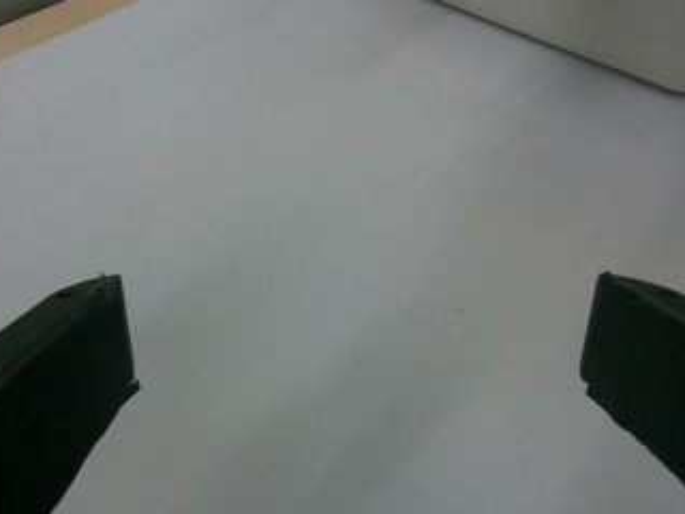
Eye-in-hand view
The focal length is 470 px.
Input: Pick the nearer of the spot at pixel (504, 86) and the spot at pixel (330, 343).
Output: The spot at pixel (330, 343)
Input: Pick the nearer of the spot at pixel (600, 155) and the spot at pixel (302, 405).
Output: The spot at pixel (302, 405)
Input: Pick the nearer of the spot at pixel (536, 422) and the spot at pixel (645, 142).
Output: The spot at pixel (536, 422)
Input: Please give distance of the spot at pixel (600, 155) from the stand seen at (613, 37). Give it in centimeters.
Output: 8.6 cm
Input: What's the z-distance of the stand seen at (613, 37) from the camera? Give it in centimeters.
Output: 30.1 cm
